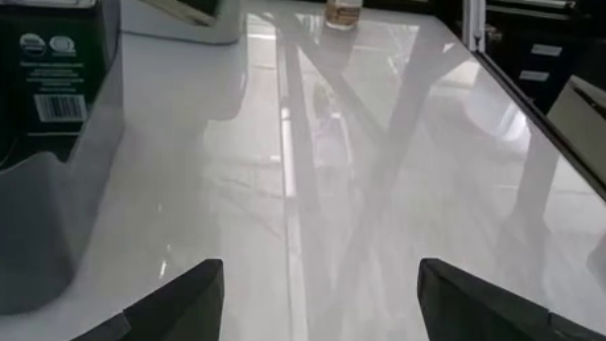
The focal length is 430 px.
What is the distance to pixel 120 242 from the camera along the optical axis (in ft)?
0.73

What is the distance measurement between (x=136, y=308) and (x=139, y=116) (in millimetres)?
269

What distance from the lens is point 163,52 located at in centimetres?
40.7

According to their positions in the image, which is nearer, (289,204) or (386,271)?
(386,271)

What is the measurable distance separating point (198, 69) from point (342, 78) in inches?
5.37

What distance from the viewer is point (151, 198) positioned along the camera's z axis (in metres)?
0.25

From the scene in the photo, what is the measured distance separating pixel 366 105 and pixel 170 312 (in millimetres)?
334

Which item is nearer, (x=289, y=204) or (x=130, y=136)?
(x=289, y=204)

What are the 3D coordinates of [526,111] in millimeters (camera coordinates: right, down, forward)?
(216, -56, 428)

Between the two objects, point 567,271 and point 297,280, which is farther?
point 567,271

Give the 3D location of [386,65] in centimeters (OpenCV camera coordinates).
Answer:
(8.6, -10.9, 46.2)

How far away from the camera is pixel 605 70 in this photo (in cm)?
259.8

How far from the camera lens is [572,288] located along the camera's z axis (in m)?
0.25

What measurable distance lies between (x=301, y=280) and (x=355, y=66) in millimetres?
285

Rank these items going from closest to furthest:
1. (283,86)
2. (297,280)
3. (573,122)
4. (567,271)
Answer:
1. (297,280)
2. (567,271)
3. (283,86)
4. (573,122)

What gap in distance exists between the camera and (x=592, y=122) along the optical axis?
7.782ft

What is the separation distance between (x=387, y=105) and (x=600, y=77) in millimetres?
2831

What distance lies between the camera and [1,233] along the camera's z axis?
15.2 cm

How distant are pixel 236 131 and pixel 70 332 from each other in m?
0.18

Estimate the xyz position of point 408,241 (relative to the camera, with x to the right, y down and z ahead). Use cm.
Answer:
(6.4, 4.3, 26.0)

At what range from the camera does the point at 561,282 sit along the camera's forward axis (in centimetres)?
25.4

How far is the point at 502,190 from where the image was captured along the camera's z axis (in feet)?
1.04

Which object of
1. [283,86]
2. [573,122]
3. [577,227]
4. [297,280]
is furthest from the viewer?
[573,122]
